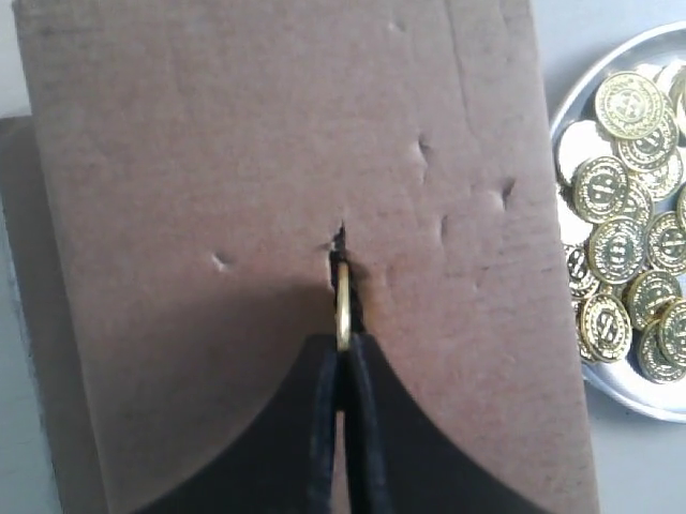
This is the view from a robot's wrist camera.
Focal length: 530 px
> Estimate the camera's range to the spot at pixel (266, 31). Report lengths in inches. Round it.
5 inches
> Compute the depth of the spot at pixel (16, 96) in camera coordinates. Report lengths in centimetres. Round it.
22 centimetres
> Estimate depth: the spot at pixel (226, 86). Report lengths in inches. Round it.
5 inches
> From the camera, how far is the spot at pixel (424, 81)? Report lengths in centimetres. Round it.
14 centimetres
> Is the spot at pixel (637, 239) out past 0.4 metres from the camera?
No
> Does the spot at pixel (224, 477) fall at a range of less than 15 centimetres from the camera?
Yes
